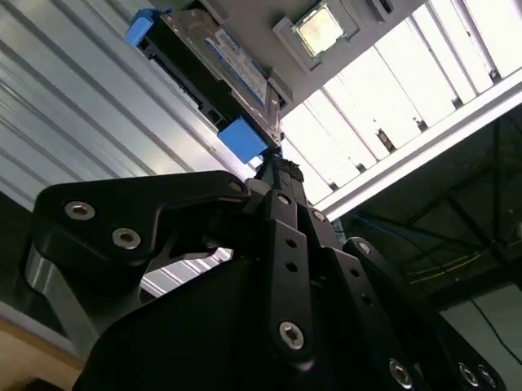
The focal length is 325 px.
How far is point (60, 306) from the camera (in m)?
0.072
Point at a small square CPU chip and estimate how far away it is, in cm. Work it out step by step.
Position in the image: (319, 29)
Edges: (308, 15), (329, 47)
Apparent size = sqrt((329 - 308)^2 + (47 - 15)^2) = 38 px
Physical size ≈ 3.4 cm
Depth = focal length * physical size / apparent size = 325 * 3.4 / 38 = 29.1 cm
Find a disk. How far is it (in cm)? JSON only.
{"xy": [214, 58], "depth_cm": 20.3}
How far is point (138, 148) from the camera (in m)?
0.385
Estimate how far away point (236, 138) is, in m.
0.201
